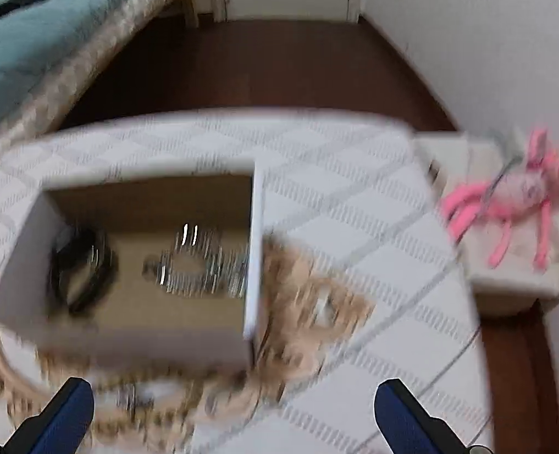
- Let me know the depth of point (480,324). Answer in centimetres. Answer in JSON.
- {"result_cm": 69.8}
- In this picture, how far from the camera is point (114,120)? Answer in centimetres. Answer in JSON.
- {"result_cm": 117.4}
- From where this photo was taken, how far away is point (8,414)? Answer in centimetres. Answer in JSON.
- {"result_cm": 16.9}
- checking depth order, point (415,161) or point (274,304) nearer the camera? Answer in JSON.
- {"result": "point (274,304)"}
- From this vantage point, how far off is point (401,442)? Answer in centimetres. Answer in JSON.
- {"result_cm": 8.2}
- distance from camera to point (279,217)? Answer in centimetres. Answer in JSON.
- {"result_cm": 29.4}
